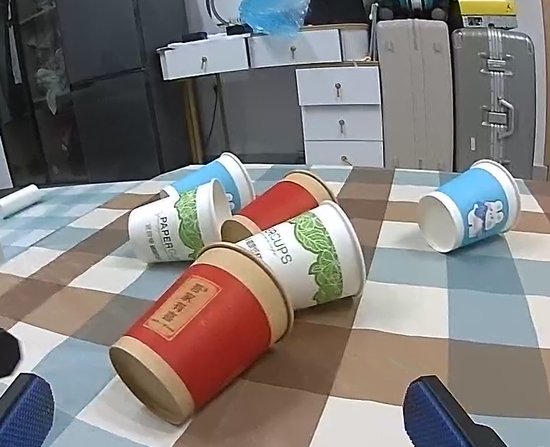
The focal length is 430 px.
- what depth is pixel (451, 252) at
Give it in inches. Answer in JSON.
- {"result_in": 14.1}
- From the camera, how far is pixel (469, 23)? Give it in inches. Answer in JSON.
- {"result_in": 60.9}
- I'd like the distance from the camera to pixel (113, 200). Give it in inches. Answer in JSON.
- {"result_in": 23.7}
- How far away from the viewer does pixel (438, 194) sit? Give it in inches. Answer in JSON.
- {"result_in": 13.7}
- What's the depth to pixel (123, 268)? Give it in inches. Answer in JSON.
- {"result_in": 15.2}
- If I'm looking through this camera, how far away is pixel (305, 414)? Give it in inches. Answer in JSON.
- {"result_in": 8.1}
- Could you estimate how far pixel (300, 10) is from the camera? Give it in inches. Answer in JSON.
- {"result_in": 69.1}
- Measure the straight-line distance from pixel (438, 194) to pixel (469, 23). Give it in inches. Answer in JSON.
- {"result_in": 64.1}
